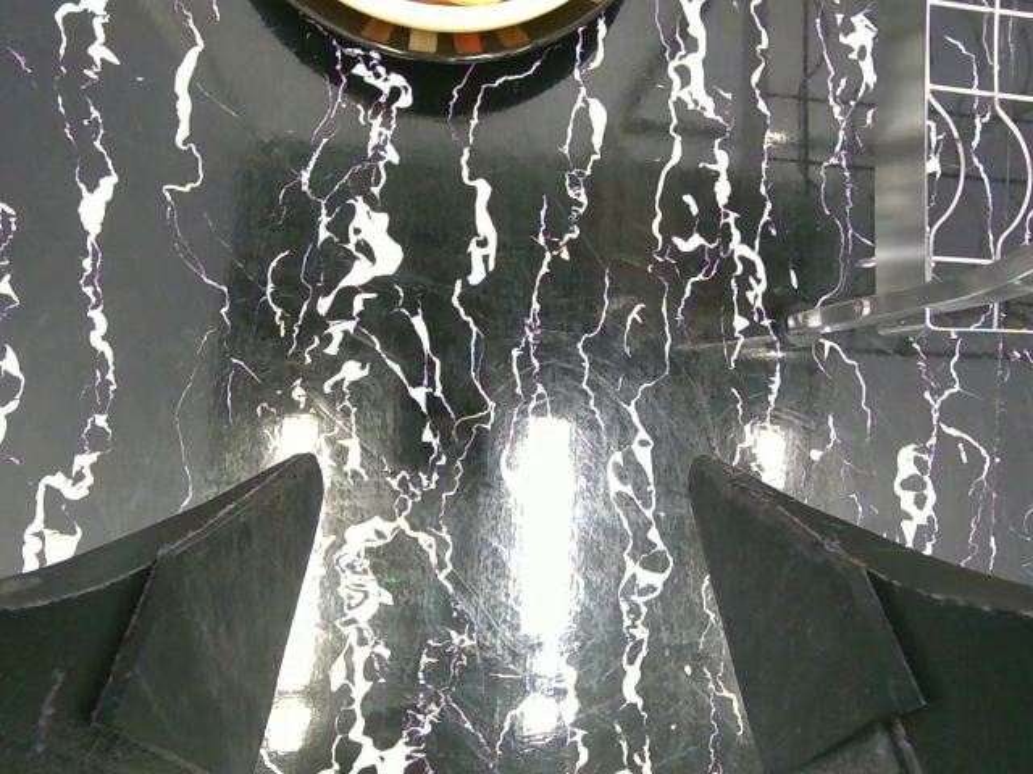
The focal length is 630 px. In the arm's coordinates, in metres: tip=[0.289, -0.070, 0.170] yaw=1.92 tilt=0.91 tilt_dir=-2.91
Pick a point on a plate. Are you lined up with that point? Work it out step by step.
Plate: at (393, 39)
Spot straight below the gripper: (462, 444)
Gap right in the image ≈ -0.037 m
Gap up in the image ≈ 0.182 m
Image right, in the arm's axes = (cos(yaw), sin(yaw)) = (cos(1.92), sin(1.92)) = (-0.342, 0.940)
Image up, in the arm's axes = (-sin(yaw), cos(yaw)) = (-0.940, -0.342)
Move = gap right × image right + gap up × image up = -0.037 × (-0.342, 0.940) + 0.182 × (-0.940, -0.342) = (-0.158, -0.097) m
Goal = tip + move = (0.289, -0.070) + (-0.158, -0.097) = (0.131, -0.167) m
Length of the move = √((-0.158)² + (-0.097)²) = 0.185 m
Lined up (within 0.02 m)? 0.185 ≥ 0.02, so no
